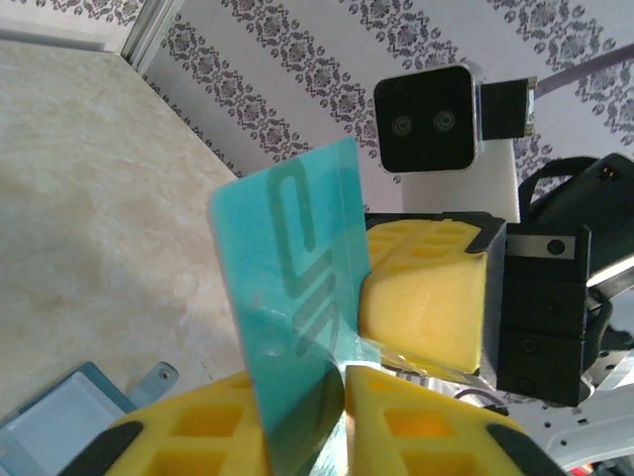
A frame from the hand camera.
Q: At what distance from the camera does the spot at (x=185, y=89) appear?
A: About 73.3 cm
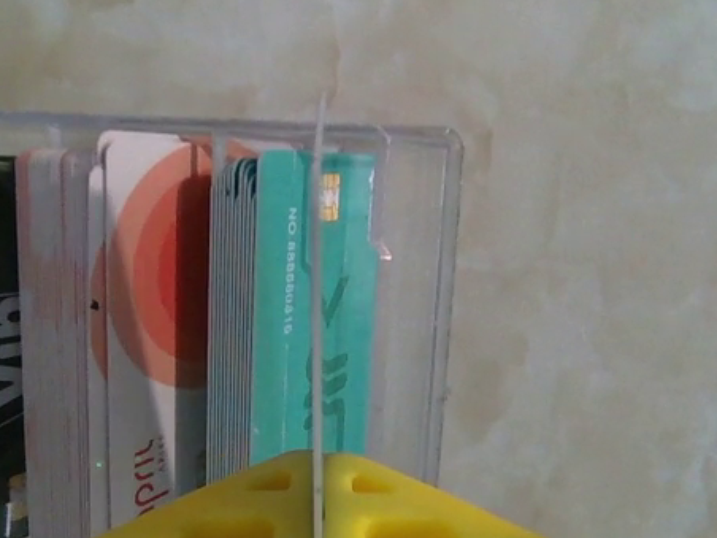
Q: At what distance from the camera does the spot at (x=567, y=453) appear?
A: About 18.0 cm
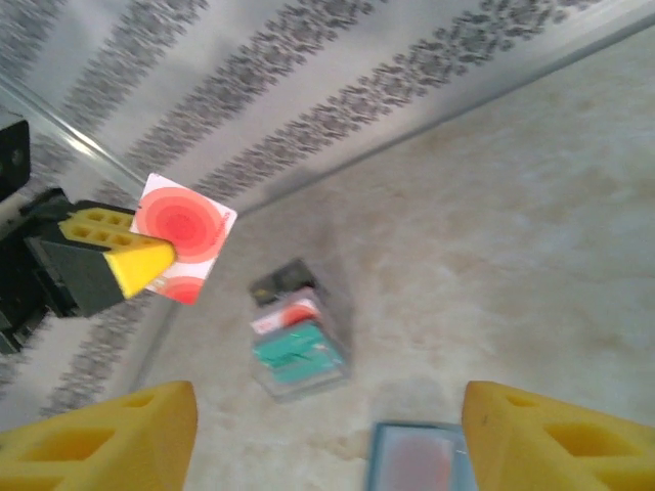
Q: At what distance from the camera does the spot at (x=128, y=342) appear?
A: About 78.6 cm
